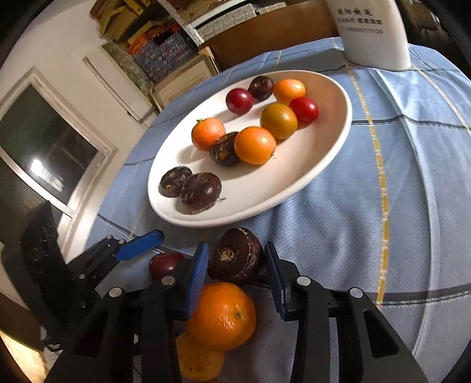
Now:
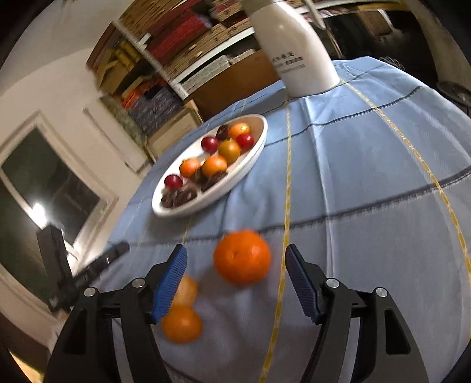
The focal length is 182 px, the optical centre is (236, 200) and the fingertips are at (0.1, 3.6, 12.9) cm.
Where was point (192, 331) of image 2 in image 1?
out of view
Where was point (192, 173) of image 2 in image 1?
[212, 142]
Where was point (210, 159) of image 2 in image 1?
[249, 132]
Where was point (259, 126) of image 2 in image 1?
[324, 89]
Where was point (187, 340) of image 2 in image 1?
out of view
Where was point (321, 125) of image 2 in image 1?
[413, 123]
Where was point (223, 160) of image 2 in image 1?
[271, 136]
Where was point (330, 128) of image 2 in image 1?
[426, 133]
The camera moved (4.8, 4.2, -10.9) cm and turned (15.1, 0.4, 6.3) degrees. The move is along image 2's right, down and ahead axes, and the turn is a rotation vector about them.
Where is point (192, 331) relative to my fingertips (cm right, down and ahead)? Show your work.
In image 1: out of view, so can't triangulate
Depth by eye ≈ 12.1 cm
Right of the camera ≈ -3.8 cm
Down from the camera ≈ 11.0 cm
From the fingertips = (right, down, depth) - fingertips = (-3.8, 11.0, 12.1) - (0.1, 3.6, 12.9) = (-3.9, 7.4, -0.8) cm
Is that point where the fingertips would close? no
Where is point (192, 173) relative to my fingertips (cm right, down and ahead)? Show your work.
In image 1: (212, 142)
Lens distortion: small
Corrected for the turn = (212, 142) rotated by (-15.1, -0.4, -6.3) degrees = (208, 195)
Disparity in y = 195 - 173 = 22 px
Pixels from centre = 195 - 200 = -5 px
Depth = (focal length · move down - pixels from centre · move ahead) / disparity = (182 · 4.2 - (-5) · (-10.9)) / 22 = (764.4 - 54.5) / 22 = 709.9 / 22 = 32.3 cm
Right of the camera ≈ -8.2 cm
Down from the camera ≈ -5.1 cm
From the fingertips = (right, down, depth) - fingertips = (-8.2, -5.1, 32.3) - (0.1, 3.6, 12.9) = (-8.3, -8.7, 19.4) cm
Is that point where the fingertips would close? no
